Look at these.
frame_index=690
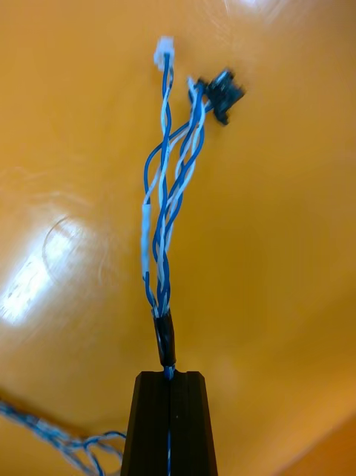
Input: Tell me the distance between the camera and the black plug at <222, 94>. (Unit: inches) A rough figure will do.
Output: 4 in.
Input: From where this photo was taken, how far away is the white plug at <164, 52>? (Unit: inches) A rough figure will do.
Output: 4 in.
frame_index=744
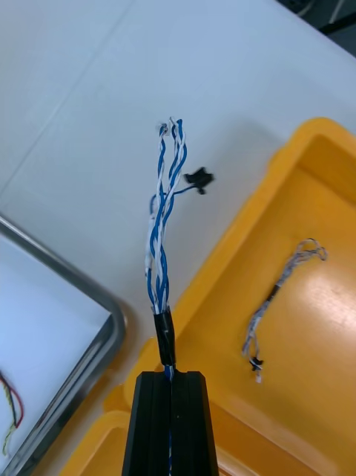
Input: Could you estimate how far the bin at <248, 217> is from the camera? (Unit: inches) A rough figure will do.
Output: 10 in.
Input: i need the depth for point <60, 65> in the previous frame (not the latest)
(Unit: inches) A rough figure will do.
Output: 4 in.
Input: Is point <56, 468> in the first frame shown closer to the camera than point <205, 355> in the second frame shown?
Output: Yep.
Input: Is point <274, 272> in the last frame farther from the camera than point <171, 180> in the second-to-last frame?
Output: Yep.
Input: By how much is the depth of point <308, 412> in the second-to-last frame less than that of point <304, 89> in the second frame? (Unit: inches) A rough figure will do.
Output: 7 in.
